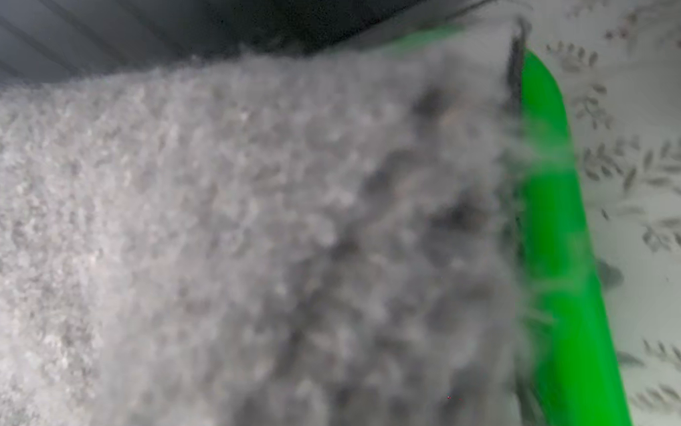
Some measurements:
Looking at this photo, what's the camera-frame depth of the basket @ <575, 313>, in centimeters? 21.1 centimeters.
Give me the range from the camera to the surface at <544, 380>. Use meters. 0.214 meters.
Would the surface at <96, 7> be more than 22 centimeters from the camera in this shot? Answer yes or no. Yes.
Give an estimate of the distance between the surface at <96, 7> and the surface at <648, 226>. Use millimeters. 416 millimeters.
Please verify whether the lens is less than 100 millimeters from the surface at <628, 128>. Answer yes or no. No.
